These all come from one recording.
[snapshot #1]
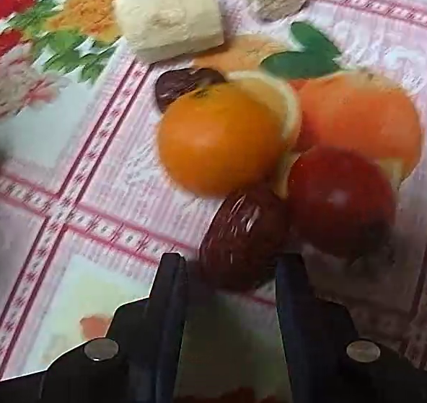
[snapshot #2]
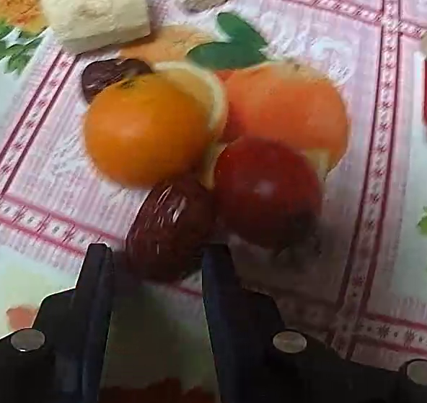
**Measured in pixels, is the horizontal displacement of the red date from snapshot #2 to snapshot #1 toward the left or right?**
Right.

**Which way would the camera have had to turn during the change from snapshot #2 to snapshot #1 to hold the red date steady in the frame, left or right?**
Right.

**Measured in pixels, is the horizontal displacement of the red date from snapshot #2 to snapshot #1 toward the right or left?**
Right.

